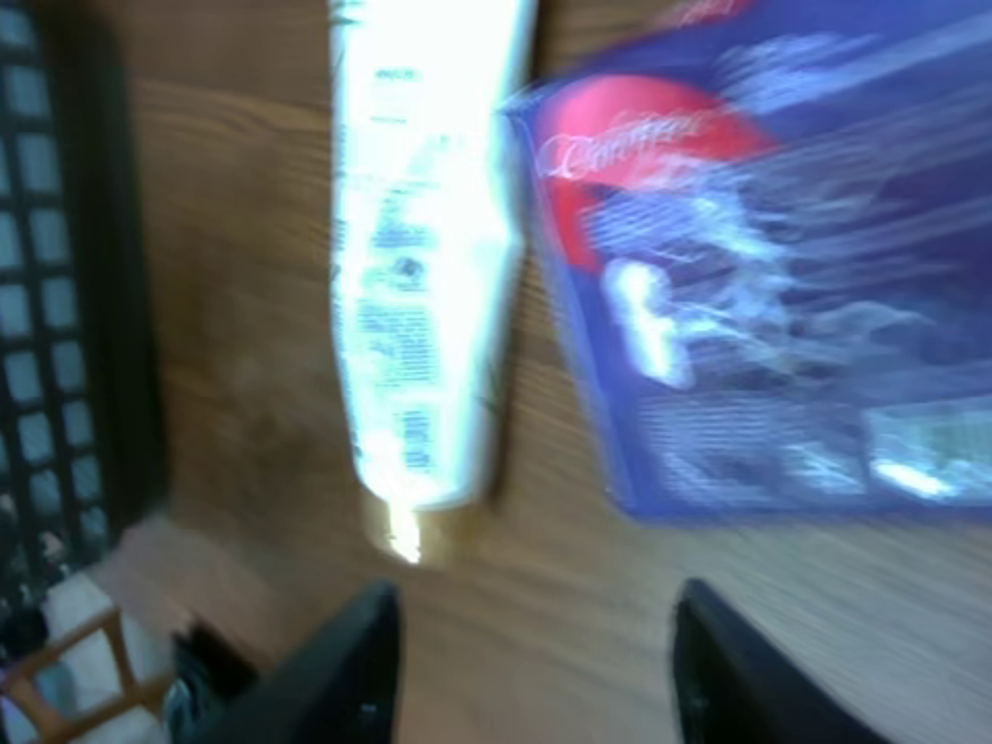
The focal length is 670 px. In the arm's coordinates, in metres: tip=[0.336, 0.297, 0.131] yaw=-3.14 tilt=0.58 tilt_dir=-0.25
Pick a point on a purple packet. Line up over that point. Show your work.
Purple packet: pixel (858, 251)
Spot straight below the gripper: (715, 436)
Gap right in the picture ≈ 0.026 m
Gap up in the picture ≈ 0.046 m
Picture right, in the arm's axes = (cos(yaw), sin(yaw)) = (cos(-3.14), sin(-3.14)) = (-1.000, -0.002)
Picture up, in the arm's axes = (-sin(yaw), cos(yaw)) = (0.002, -1.000)
Move = gap right · picture right + gap up · picture up = 0.026 · (-1.000, -0.002) + 0.046 · (0.002, -1.000) = (-0.026, -0.046) m
Target = tip + move = (0.336, 0.297) + (-0.026, -0.046) = (0.310, 0.251) m
Length of the move = √((-0.026)² + (-0.046)²) = 0.053 m
Lined up before moving (within 0.02 m)? 0.053 ≥ 0.02, so no
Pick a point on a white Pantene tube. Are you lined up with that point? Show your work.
White Pantene tube: pixel (430, 58)
Spot straight below the gripper: (715, 436)
Gap right in the picture ≈ -0.102 m
Gap up in the picture ≈ 0.092 m
Picture right, in the arm's axes = (cos(yaw), sin(yaw)) = (cos(-3.14), sin(-3.14)) = (-1.000, -0.002)
Picture up, in the arm's axes = (-sin(yaw), cos(yaw)) = (0.002, -1.000)
Move = gap right · picture right + gap up · picture up = -0.102 · (-1.000, -0.002) + 0.092 · (0.002, -1.000) = (0.102, -0.092) m
Target = tip + move = (0.336, 0.297) + (0.102, -0.092) = (0.438, 0.205) m
Length of the move = √(0.102² + (-0.092)²) = 0.137 m
Lined up (within 0.02 m)? 0.137 ≥ 0.02, so no
